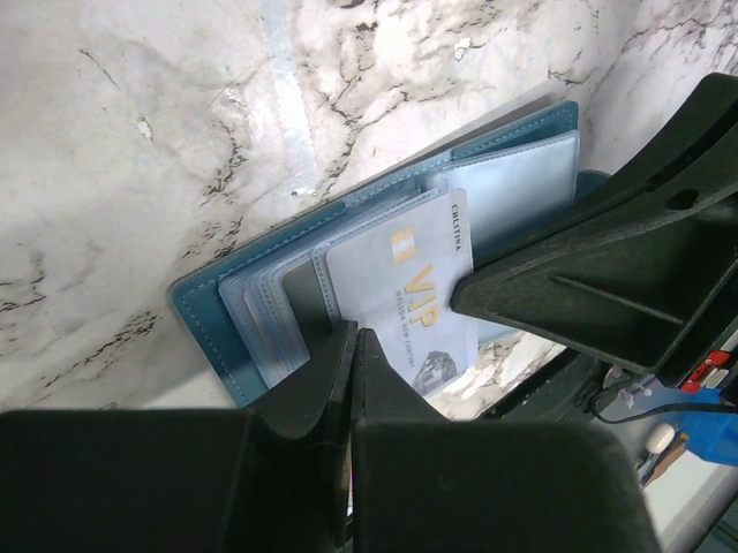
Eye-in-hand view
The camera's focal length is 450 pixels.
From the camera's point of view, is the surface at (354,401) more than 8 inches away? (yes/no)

no

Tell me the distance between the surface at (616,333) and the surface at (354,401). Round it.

about 5 inches

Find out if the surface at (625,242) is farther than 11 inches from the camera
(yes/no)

no

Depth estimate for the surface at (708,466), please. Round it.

about 86 inches

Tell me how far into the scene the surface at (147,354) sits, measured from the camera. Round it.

about 5 inches

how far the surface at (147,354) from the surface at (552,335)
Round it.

about 6 inches

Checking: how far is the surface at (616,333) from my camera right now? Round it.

about 7 inches

